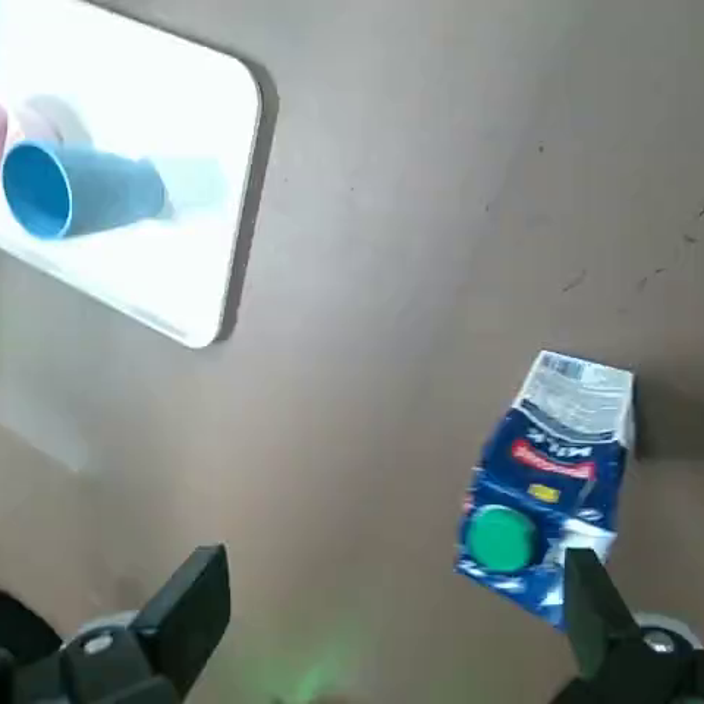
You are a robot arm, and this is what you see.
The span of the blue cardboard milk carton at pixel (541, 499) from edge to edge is 7 centimeters.
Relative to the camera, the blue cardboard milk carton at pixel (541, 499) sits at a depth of 27 centimeters.
